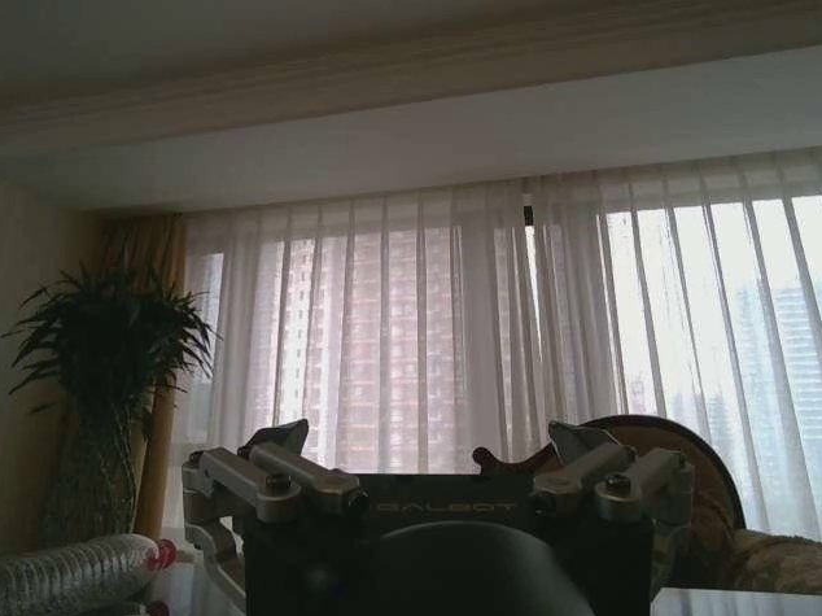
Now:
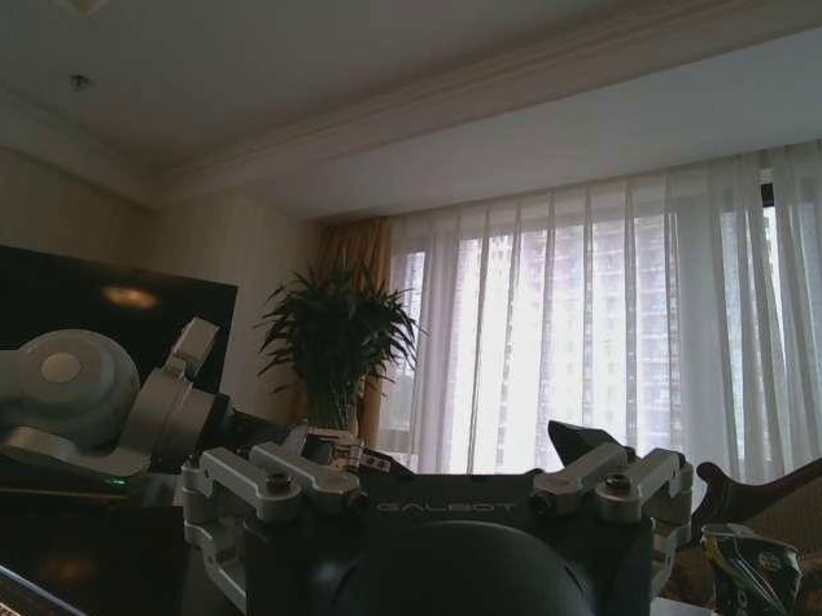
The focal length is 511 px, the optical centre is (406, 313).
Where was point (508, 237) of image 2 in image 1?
[311, 242]
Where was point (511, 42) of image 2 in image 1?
[309, 48]
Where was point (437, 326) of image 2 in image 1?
[237, 330]
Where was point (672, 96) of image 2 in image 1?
[452, 122]
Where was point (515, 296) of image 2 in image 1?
[318, 299]
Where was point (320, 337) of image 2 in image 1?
[95, 346]
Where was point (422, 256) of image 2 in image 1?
[220, 257]
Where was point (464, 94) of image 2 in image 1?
[262, 93]
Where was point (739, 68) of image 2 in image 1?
[503, 105]
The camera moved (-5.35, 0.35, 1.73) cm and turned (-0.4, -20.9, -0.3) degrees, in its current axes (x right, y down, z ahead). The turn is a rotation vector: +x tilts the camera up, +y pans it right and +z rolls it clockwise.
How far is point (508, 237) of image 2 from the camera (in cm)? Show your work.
Same point in image 1: (311, 242)
Lens distortion: small
With the camera's turn undone = (311, 242) rotated by (0.4, 20.9, 0.3) degrees = (500, 238)
Shift in x = 500 - 508 = -8 px, too small to triangulate
Estimated depth: about 280.5 cm
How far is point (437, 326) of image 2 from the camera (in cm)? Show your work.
Same point in image 1: (237, 330)
Lens distortion: small
With the camera's turn undone = (237, 330) rotated by (0.4, 20.9, 0.3) degrees = (429, 325)
Shift in x = 429 - 437 = -8 px, too small to triangulate
Estimated depth: about 290.9 cm
